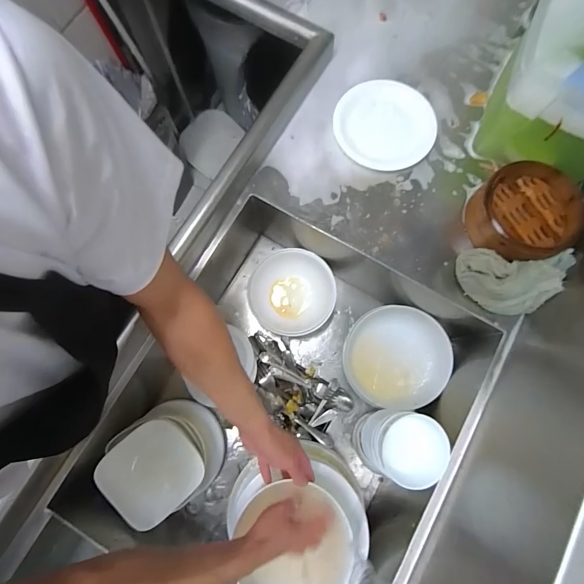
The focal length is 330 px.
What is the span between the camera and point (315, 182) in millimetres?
617

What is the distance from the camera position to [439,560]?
1.843ft

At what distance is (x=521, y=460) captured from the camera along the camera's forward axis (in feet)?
1.875

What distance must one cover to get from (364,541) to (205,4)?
1.359 m

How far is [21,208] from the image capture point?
17.9cm

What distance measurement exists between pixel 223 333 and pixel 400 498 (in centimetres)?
56.2

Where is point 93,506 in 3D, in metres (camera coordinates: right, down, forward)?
(-0.329, 0.355, 0.554)

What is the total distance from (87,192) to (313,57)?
1.917 ft

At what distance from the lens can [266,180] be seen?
621mm

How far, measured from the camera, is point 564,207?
21.95 inches

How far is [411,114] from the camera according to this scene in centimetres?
63.8

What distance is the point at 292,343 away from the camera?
774mm

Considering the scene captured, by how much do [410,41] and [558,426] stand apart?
31.09 inches

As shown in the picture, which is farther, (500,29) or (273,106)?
(500,29)

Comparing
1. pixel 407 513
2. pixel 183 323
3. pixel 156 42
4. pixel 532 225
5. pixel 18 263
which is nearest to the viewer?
pixel 18 263

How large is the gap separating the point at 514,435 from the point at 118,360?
0.699 m

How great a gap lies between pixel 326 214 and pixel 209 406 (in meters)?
0.457

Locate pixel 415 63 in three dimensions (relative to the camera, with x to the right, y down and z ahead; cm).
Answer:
(25.6, -47.4, 69.1)

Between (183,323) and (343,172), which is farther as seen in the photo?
(343,172)

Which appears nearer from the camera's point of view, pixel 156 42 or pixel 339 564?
pixel 339 564

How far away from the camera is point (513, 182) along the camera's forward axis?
57.7 centimetres

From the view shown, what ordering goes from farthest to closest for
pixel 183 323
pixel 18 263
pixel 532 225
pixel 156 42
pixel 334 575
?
pixel 156 42, pixel 532 225, pixel 334 575, pixel 183 323, pixel 18 263

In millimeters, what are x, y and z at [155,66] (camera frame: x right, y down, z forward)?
(-473, -780, 1154)
